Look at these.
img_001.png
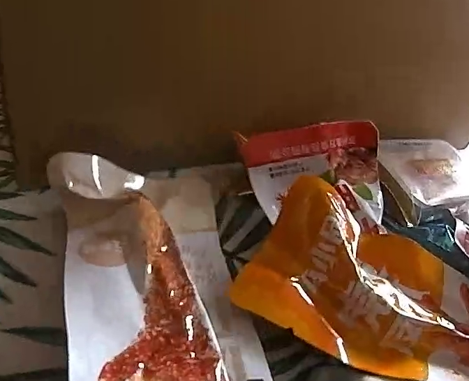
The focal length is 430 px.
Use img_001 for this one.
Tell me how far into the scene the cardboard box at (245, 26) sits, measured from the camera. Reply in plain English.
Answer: The range from the camera to the cardboard box at (245, 26) is 0.153 m.
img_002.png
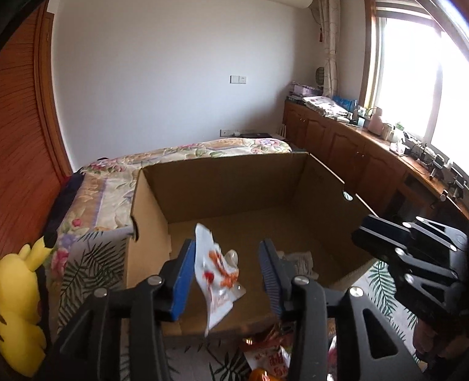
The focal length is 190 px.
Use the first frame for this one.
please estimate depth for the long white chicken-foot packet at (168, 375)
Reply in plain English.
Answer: The long white chicken-foot packet at (168, 375) lies at roughly 0.107 m from the camera.
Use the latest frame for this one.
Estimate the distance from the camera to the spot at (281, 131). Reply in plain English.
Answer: The spot at (281, 131) is at a depth of 2.184 m.
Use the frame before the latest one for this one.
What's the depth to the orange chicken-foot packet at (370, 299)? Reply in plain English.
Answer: The orange chicken-foot packet at (370, 299) appears at a camera distance of 0.142 m.
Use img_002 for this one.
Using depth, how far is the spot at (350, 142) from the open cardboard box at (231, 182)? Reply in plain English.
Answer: The spot at (350, 142) and the open cardboard box at (231, 182) are 1.370 m apart.
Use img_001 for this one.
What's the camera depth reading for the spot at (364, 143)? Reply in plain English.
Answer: The camera sees the spot at (364, 143) at a depth of 0.196 m.
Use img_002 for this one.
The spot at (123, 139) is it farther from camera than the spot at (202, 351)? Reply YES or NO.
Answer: YES
